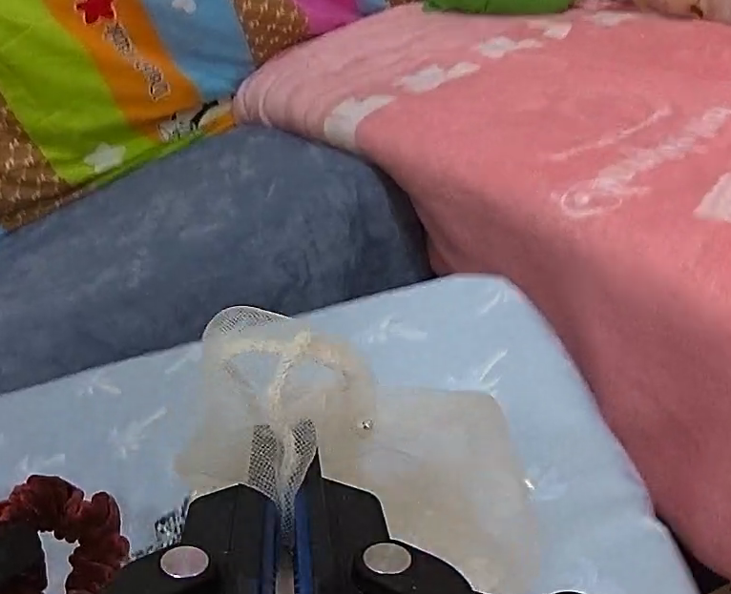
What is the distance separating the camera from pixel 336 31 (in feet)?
3.319

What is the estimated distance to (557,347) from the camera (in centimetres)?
41.3

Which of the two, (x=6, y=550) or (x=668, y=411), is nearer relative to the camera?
(x=6, y=550)

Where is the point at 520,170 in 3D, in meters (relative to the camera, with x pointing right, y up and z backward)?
(0.145, 0.116, -0.525)

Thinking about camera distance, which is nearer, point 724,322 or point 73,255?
point 724,322

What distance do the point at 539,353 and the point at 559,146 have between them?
236mm

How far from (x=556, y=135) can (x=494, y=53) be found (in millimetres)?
308

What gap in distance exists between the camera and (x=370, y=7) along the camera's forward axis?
1.047 m

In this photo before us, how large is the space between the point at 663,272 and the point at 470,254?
0.831 feet

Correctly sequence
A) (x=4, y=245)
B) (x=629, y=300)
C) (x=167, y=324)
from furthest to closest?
(x=4, y=245) → (x=167, y=324) → (x=629, y=300)

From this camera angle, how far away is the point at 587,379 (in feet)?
1.646

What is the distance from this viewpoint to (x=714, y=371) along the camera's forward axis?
14.32 inches

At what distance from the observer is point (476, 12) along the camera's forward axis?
3.387ft

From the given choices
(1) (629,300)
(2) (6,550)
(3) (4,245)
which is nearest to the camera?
(2) (6,550)

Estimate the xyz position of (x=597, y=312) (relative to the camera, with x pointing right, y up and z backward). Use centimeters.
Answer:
(19.1, -1.2, -46.0)

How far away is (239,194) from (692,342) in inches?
22.78

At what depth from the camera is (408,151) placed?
65.1 cm

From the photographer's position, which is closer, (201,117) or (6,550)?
(6,550)

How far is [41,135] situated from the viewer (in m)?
0.797

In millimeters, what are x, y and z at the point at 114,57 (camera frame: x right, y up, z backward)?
(-382, 379, -809)

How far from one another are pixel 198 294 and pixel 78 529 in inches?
17.78

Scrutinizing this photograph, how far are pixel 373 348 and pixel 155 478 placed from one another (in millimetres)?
186

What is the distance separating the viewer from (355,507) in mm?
97
